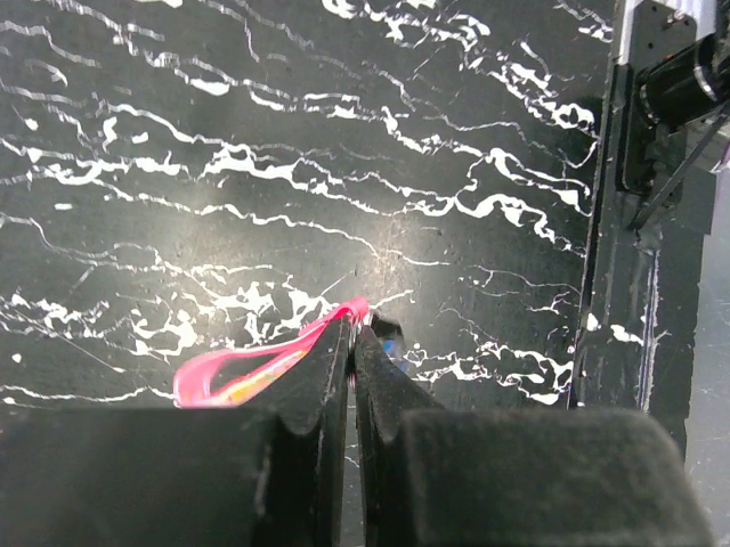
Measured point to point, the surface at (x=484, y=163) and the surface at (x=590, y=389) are 8.5 inches apart.
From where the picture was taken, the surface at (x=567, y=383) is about 15.0 inches away.
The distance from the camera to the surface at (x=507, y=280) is 14.8 inches.
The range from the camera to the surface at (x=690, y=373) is 16.3 inches.
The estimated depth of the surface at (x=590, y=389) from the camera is 15.2 inches.
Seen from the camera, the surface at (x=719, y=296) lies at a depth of 17.0 inches.
